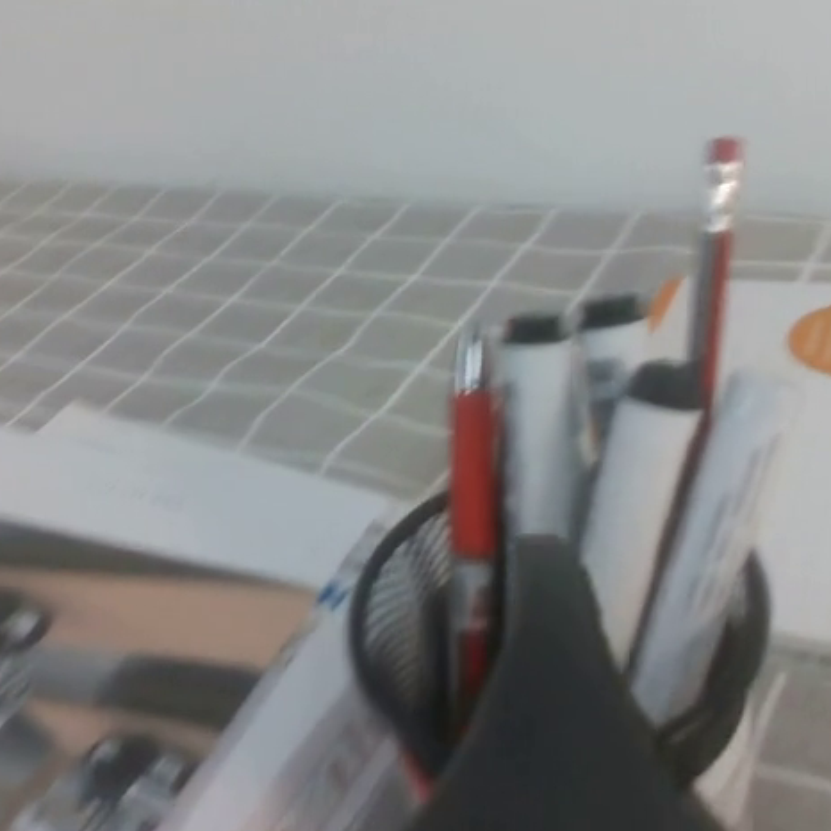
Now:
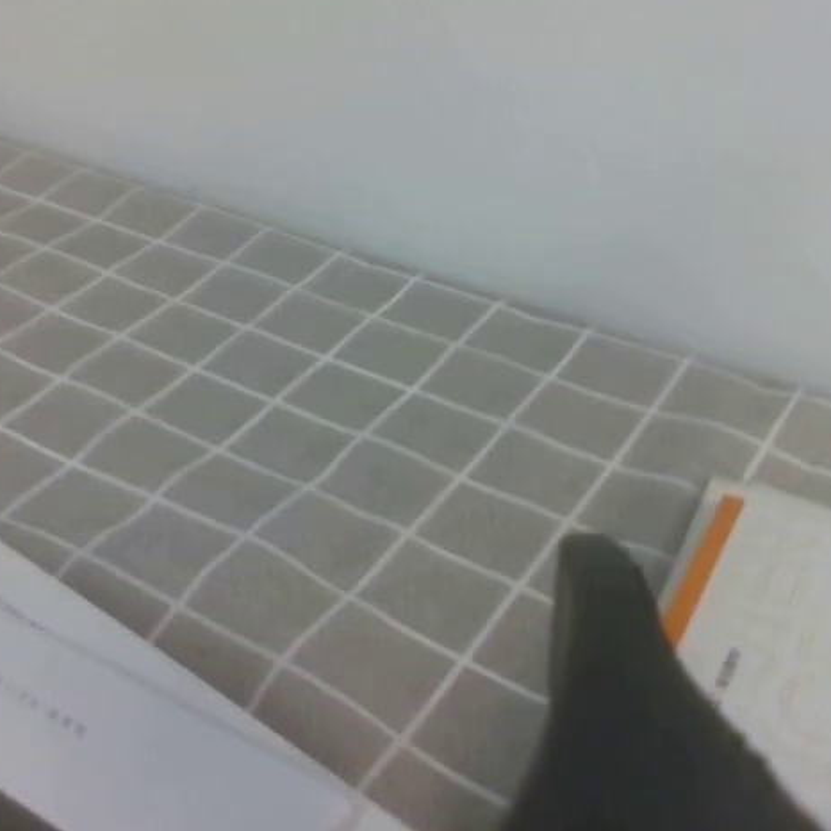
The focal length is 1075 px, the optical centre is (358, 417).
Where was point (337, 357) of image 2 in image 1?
[349, 268]
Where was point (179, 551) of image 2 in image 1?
[239, 411]
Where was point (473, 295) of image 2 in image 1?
[457, 204]
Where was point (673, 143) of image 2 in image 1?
[585, 29]
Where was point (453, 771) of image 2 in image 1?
hidden
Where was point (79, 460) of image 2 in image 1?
[150, 374]
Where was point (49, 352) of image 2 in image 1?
[112, 311]
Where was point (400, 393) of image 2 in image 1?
[403, 281]
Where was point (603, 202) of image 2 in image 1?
[543, 95]
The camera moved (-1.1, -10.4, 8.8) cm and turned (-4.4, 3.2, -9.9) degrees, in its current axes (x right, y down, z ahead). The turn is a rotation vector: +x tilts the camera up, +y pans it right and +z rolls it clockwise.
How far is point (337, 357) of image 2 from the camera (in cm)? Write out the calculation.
Same point in image 1: (349, 268)
Lens distortion: small
With the camera's turn undone = (349, 268) rotated by (4.4, -3.2, 9.9) degrees = (322, 178)
Shift in y = 178 − 357 = -179 px
Pixels from centre = 178 − 417 = -239 px
Depth = (focal length × move down − pixels from centre × move ahead) ÷ shift = (1075 × (-10.4) − (-239) × 8.8) ÷ (-179) = (-11180 − (-2103.2)) ÷ (-179) = -9076.8 ÷ (-179) = 50.7 cm
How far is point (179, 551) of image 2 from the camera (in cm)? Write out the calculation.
Same point in image 1: (239, 411)
Lens distortion: small
With the camera's turn undone = (239, 411) rotated by (4.4, -3.2, 9.9) degrees = (187, 302)
Shift in y = 302 − 551 = -249 px
Pixels from centre = 302 − 417 = -115 px
Depth = (focal length × move down − pixels from centre × move ahead) ÷ shift = (1075 × (-10.4) − (-115) × 8.8) ÷ (-249) = (-11180 − (-1012)) ÷ (-249) = -10168 ÷ (-249) = 40.8 cm
